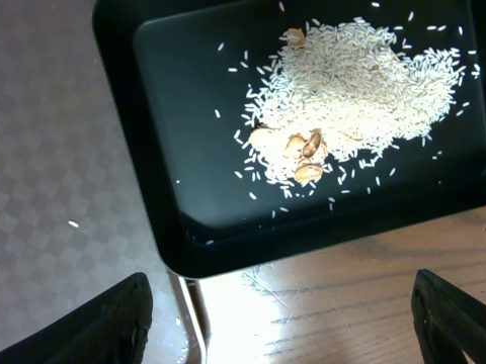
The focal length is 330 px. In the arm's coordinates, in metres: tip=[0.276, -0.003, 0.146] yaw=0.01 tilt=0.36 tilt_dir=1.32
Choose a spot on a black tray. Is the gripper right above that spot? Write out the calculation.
Black tray: pixel (160, 35)
Where the gripper would land: (256, 210)
Offset right in the image ≈ -0.068 m
Offset up in the image ≈ 0.125 m
Image right, in the arm's axes = (cos(yaw), sin(yaw)) = (cos(0.01), sin(0.01)) = (1.000, 0.010)
Image up, in the arm's axes = (-sin(yaw), cos(yaw)) = (-0.010, 1.000)
Move = offset right × image right + offset up × image up = -0.068 × (1.000, 0.010) + 0.125 × (-0.010, 1.000) = (-0.069, 0.124) m
Goal = tip + move = (0.276, -0.003) + (-0.069, 0.124) = (0.207, 0.121) m
Length of the move = √((-0.069)² + 0.124²) = 0.142 m
Lined up (within 0.02 m)? 0.142 ≥ 0.02, so no
